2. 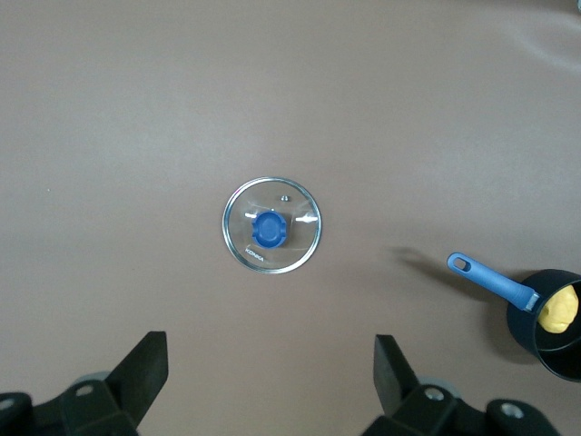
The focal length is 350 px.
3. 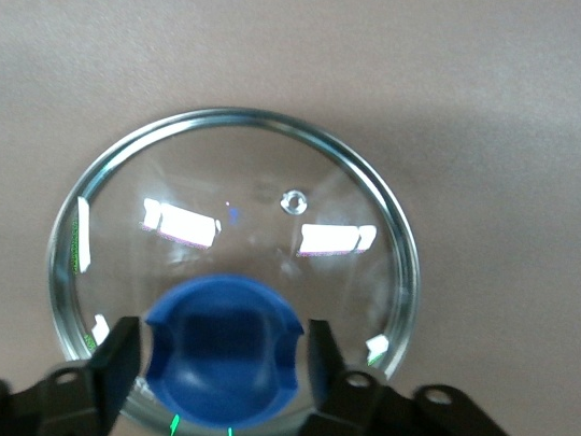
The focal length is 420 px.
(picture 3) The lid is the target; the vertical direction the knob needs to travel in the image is up.
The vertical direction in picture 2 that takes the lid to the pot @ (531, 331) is down.
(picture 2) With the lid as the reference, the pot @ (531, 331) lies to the right in the picture.
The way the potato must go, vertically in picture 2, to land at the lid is up.
